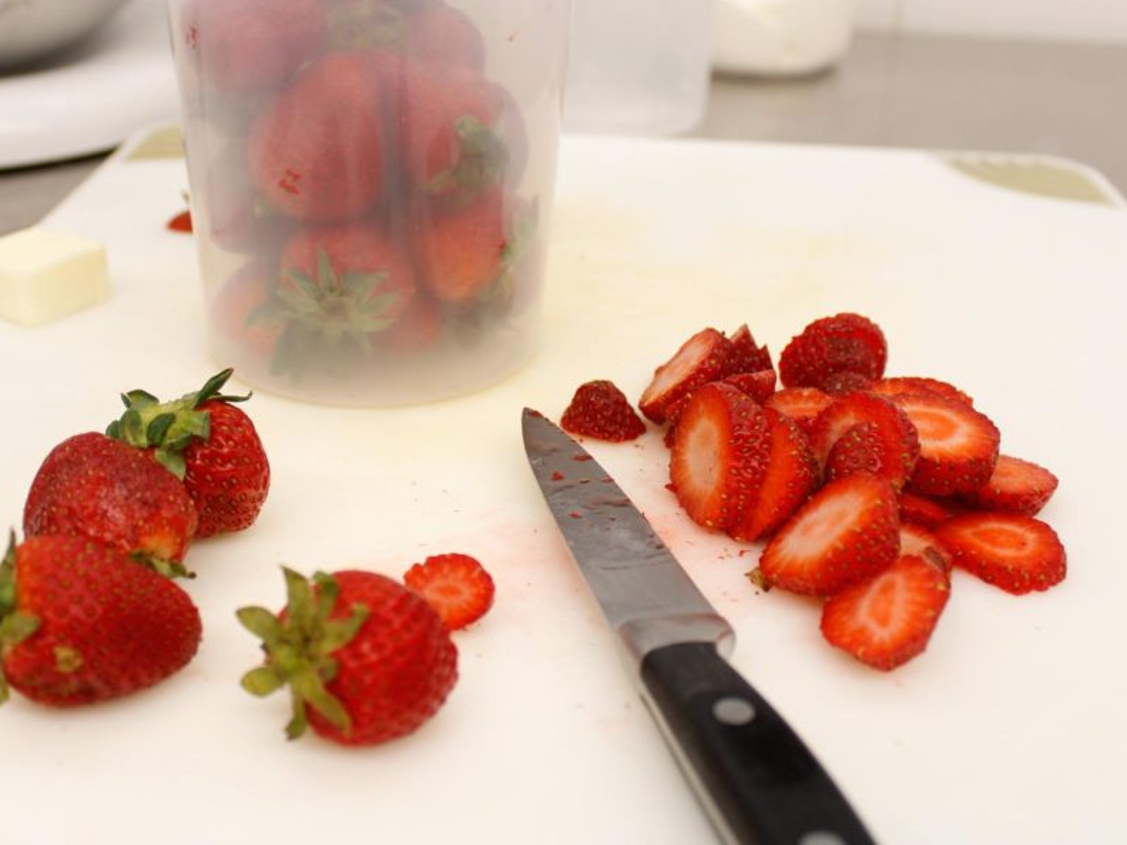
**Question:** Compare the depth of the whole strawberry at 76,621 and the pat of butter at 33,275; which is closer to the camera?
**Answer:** whole strawberry

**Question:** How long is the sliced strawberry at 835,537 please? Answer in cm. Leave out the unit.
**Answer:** 3

